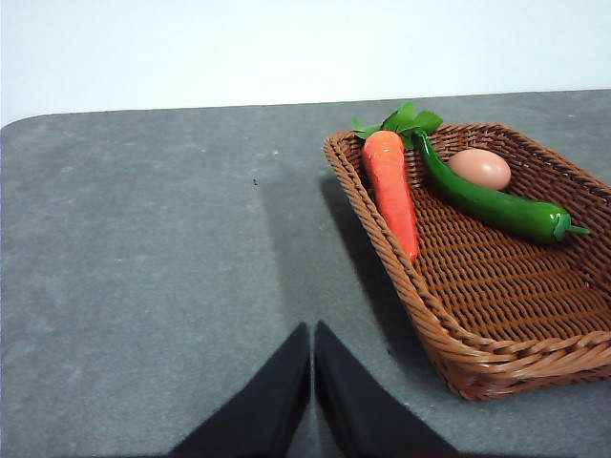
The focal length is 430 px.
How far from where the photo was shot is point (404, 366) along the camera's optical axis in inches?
10.52

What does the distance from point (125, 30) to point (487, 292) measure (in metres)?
0.621

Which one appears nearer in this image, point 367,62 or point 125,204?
point 125,204

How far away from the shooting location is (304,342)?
0.106 m

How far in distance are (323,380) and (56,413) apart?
0.213 metres

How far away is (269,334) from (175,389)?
6.7 cm

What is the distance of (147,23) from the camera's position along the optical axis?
642 millimetres

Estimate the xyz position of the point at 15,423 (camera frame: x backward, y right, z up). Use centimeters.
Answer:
(-23.5, -16.1, -10.5)

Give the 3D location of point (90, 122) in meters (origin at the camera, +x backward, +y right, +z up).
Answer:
(-0.655, -0.334, 0.161)

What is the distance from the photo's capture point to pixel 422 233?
1.215ft

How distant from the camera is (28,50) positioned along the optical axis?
63.4 cm

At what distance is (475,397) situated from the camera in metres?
0.237

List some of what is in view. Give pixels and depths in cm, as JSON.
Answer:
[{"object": "basket", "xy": [497, 305], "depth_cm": 29.6}, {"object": "beige egg", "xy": [479, 167], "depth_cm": 40.6}, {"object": "green pepper", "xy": [487, 202], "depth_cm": 36.8}, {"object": "red-orange carrot", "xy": [394, 191], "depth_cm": 35.5}]

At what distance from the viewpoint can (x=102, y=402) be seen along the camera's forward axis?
0.247 m

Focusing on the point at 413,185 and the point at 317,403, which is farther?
the point at 413,185

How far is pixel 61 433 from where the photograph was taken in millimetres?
230

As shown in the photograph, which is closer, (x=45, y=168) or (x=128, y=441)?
(x=128, y=441)

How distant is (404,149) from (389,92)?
37.8cm
